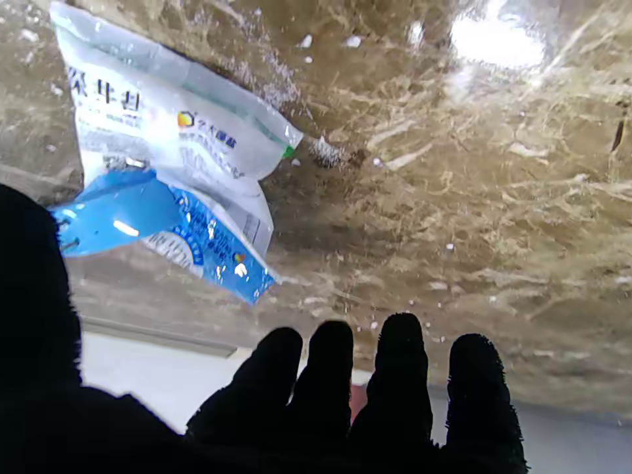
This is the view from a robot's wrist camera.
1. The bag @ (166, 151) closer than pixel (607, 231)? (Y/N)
Y
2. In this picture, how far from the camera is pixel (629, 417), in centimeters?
51.5
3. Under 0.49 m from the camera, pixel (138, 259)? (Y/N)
Y
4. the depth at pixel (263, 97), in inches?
6.4
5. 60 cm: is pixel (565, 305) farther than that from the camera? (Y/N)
N
